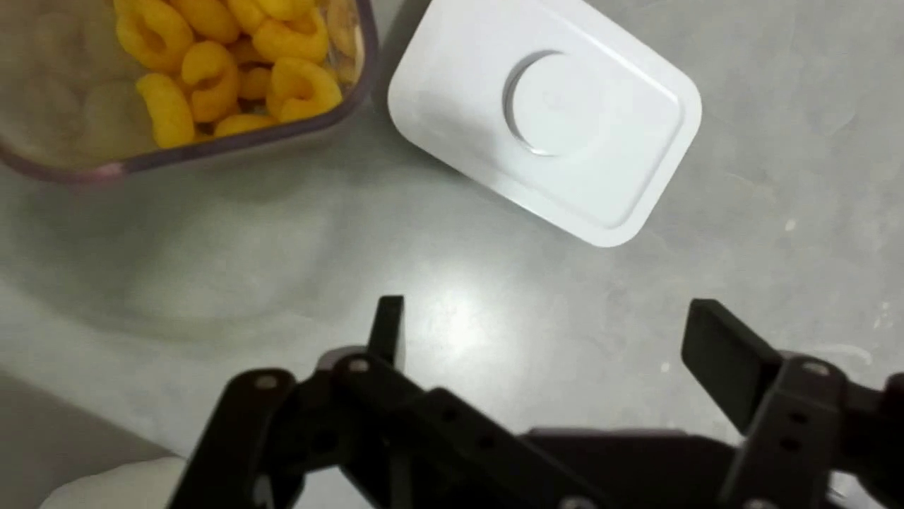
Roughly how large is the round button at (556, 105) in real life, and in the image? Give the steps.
Real size ≈ 5.8 cm
Edges: (520, 140), (591, 72)
Size in the image = √((591 - 520)² + (140 - 72)²) = 98 px
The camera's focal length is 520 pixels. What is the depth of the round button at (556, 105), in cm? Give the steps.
Depth = focal length × real size / size in the image = 520 × 5.8 / 98 = 30.8 cm
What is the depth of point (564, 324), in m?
0.329
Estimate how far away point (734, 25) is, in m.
0.319
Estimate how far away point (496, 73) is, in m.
0.294
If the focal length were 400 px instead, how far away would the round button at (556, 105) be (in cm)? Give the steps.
Depth = focal length × real size / size in the image = 400 × 5.8 / 98 = 23.7 cm
